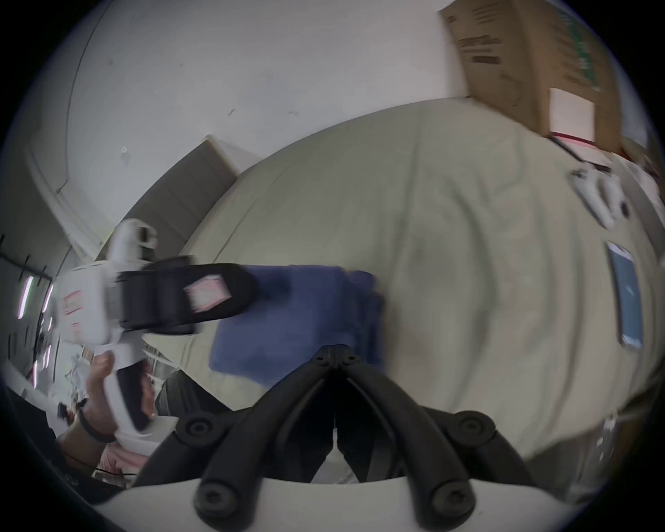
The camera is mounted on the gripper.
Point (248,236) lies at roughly 46.8 centimetres from the camera.
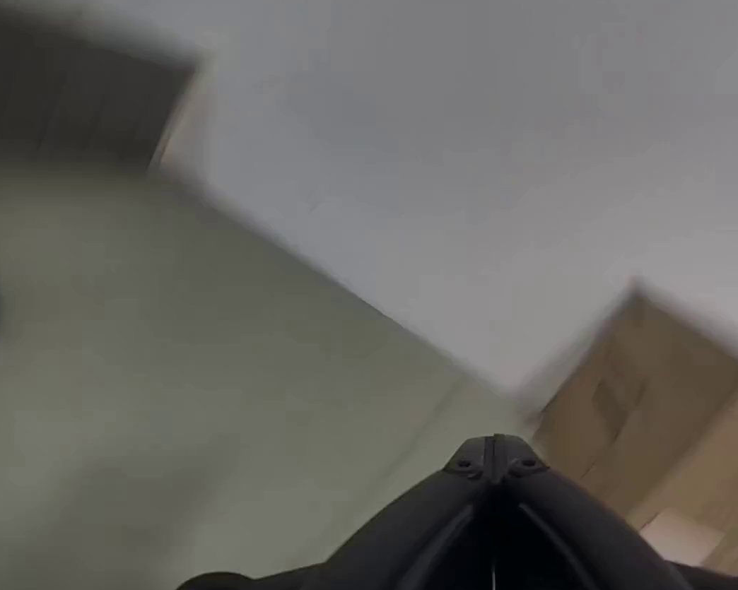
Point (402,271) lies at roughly 113.4 centimetres from the camera.
